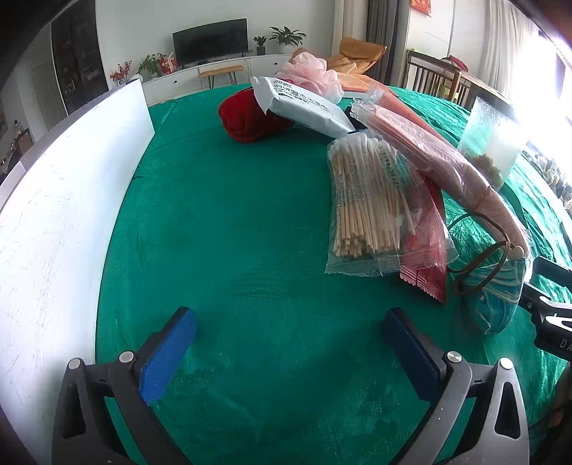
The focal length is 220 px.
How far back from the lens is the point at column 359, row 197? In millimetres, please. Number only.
142
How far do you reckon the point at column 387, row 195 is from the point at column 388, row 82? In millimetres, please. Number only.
2674
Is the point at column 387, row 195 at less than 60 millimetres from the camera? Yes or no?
No
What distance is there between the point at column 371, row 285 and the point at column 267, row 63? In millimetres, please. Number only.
2790
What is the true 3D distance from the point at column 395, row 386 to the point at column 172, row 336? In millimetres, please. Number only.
112
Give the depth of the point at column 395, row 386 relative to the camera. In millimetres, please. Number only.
88
